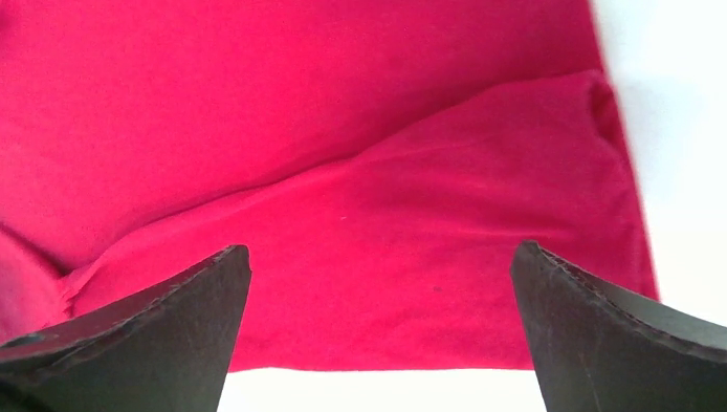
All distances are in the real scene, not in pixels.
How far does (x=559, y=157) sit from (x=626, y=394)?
119 mm

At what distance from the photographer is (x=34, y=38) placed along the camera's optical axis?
11.87 inches

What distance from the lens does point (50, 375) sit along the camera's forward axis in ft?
0.205

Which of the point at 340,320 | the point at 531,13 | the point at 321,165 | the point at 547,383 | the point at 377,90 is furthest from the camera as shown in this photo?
the point at 340,320

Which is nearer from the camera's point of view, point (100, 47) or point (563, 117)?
point (563, 117)

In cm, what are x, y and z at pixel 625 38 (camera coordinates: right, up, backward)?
(9.5, 6.1, -15.6)

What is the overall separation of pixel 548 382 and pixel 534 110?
106 millimetres

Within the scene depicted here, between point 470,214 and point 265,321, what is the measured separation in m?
0.163

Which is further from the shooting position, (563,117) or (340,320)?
(340,320)

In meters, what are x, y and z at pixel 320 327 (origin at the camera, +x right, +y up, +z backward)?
(-0.027, -0.074, -0.279)

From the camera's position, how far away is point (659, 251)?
0.177m

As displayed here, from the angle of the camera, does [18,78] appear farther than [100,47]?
Yes

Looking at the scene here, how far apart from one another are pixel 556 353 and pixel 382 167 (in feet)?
0.423

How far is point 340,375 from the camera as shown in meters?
0.290

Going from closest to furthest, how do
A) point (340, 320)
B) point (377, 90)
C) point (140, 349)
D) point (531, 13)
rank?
point (140, 349), point (531, 13), point (377, 90), point (340, 320)

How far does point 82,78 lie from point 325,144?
18.3 cm

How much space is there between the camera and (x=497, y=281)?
0.215 metres

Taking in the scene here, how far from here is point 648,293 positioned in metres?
0.182

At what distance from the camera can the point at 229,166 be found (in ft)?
0.874

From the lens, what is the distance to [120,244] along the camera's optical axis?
34.2cm

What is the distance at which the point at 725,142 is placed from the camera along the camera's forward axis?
0.153 metres

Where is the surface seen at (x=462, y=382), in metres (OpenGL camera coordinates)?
(0.055, -0.097, -0.248)

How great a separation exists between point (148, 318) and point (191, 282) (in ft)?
0.064
